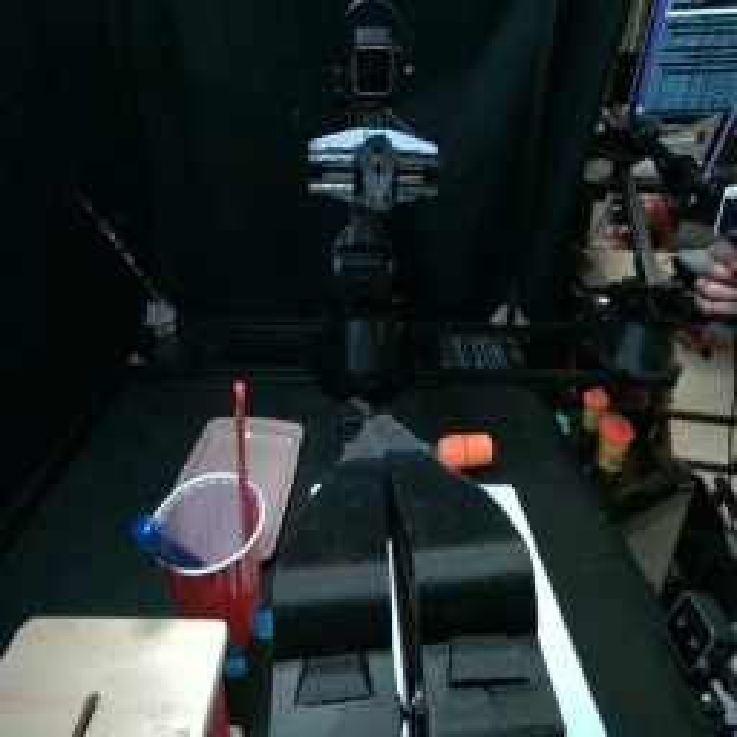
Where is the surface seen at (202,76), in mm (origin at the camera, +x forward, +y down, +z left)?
(842, -418, 314)

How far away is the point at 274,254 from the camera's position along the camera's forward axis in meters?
0.961

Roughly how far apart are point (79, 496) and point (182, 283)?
469 mm

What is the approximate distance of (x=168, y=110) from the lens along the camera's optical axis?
85.8cm

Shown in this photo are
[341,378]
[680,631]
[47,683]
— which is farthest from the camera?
[341,378]

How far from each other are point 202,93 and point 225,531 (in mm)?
676

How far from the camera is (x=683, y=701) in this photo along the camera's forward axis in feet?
1.401

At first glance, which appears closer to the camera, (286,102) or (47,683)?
(47,683)

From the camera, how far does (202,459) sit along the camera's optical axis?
64.5 centimetres

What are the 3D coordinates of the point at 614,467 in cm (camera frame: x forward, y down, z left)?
(104.6, 16.7, -57.2)

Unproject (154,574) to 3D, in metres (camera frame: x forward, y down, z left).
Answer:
(0.509, 0.172, 0.245)

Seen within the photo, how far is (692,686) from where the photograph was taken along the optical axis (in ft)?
1.425

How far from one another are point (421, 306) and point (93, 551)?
708 millimetres

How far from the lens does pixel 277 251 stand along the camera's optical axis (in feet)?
3.144

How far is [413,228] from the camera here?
949mm

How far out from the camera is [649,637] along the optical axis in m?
0.474

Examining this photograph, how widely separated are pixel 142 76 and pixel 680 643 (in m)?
1.030

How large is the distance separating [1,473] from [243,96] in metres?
0.615

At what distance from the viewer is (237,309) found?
0.997 metres

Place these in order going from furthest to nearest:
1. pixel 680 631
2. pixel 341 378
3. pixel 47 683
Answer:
pixel 341 378 > pixel 680 631 > pixel 47 683

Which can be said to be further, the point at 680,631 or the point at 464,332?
the point at 464,332

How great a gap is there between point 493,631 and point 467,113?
3.042 ft

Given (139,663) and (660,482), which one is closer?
(139,663)
